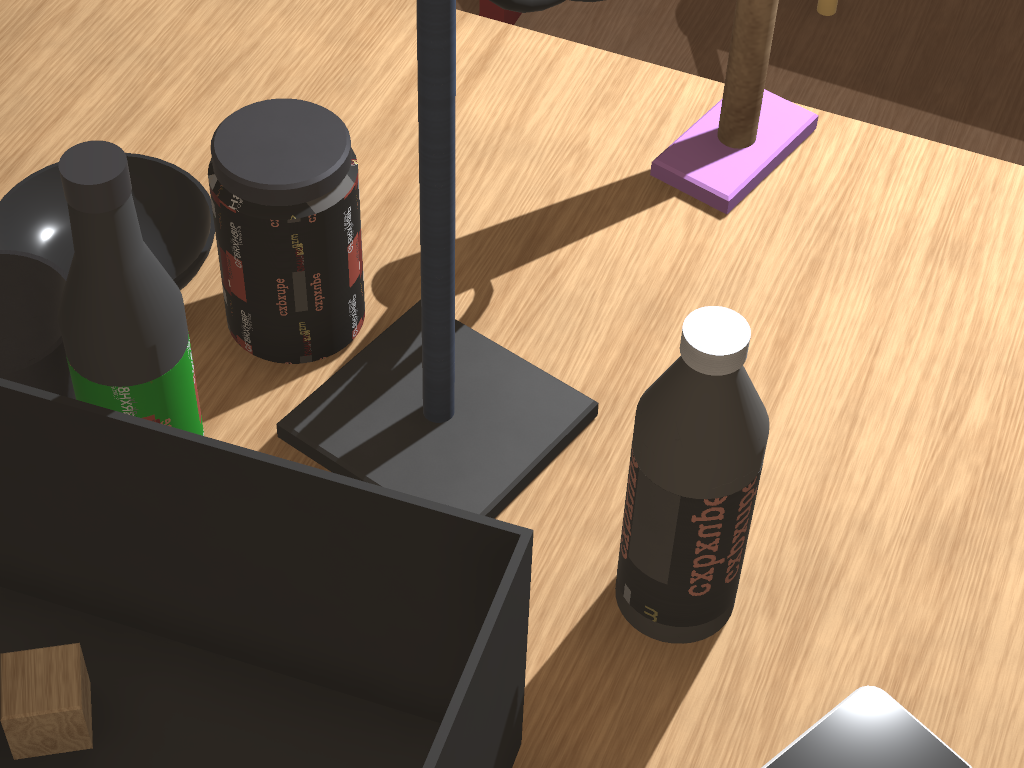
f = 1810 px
I'd like the distance from the camera to the jar seen at <288, 230>. Tell me briefly.
Estimated at 957 mm.
Let me know the depth of the block seen at <45, 701>. Tell me briefly.
Maybe 841 mm.
camera to the surface at <619, 465> longer than camera to the bottle seen at <692, 484>? Reply YES or NO.
YES
What's the distance to the surface at <666, 475> from the camera position? Tell me briefly.
828 mm, roughly.
Camera-to-surface at <773, 453> range? Tell me briefly.
Looks like 1006 mm.
From where this photo was taken, how far away is the surface at <373, 346>? Tell me briefly.
Estimated at 1032 mm.
Is the surface at <652, 57> nearer the camera than the surface at <849, 717> is? Reply YES or NO.
NO
